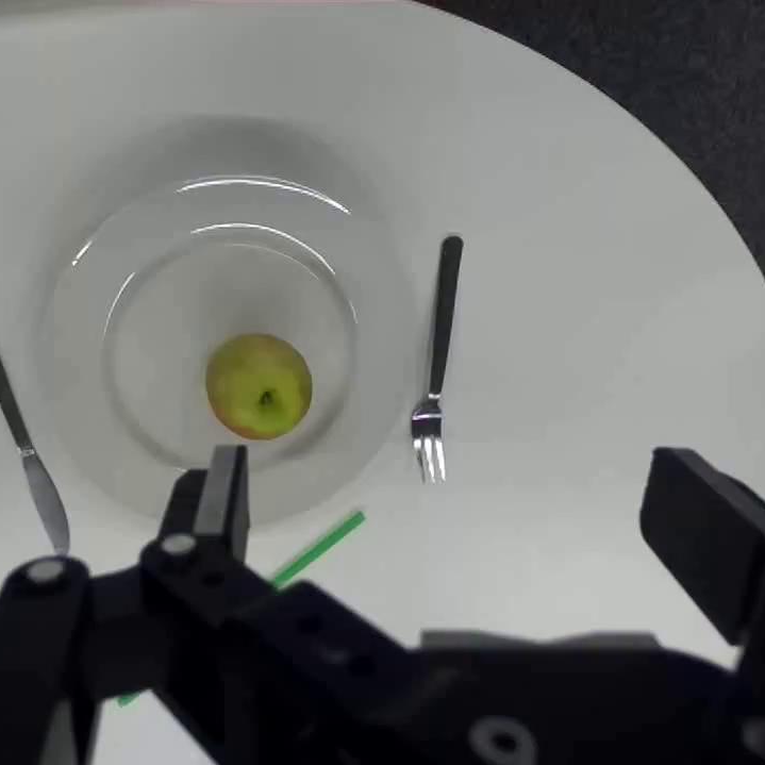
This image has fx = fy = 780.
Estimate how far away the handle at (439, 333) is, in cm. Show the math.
Actual span ~ 11.6 cm
Opposite edges: (431, 395), (453, 235)
Span in the image = sqrt((453 - 431)**2 + (395 - 235)**2) = 162 px
Distance from the camera = focal length * actual span / span in the image = 780 * 11.6 / 162 = 55.9 cm
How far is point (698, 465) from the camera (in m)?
0.149
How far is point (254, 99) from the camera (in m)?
0.469
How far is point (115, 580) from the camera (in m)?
0.118
